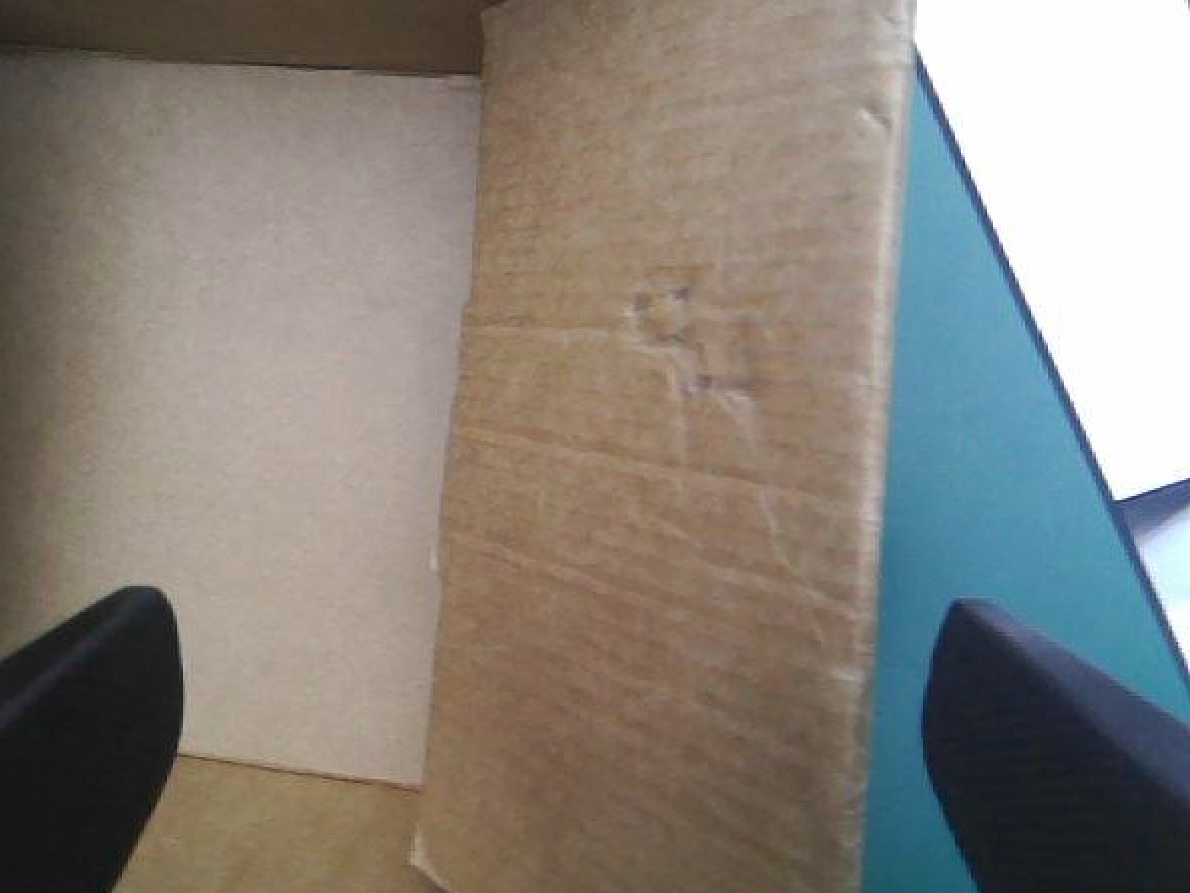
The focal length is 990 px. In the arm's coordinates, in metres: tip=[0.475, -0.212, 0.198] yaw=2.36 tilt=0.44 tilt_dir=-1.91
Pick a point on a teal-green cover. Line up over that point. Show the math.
Teal-green cover: pixel (1000, 510)
Where the gripper would land: (599, 610)
Error right in the image: about 0.069 m
Error up in the image: about 0.017 m
Image right, in the arm's axes = (cos(yaw), sin(yaw)) = (cos(2.36), sin(2.36)) = (-0.710, 0.704)
Image up, in the arm's axes = (-sin(yaw), cos(yaw)) = (-0.704, -0.710)
Move = error right * image right + error up * image up = 0.069 * (-0.710, 0.704) + 0.017 * (-0.704, -0.710) = (-0.061, 0.037) m
Goal = tip + move = (0.475, -0.212) + (-0.061, 0.037) = (0.414, -0.175) m
Length of the move = sqrt((-0.061)^2 + 0.037^2) = 0.071 m
Already lined up (within 0.02 m)? 0.071 >= 0.02, so no
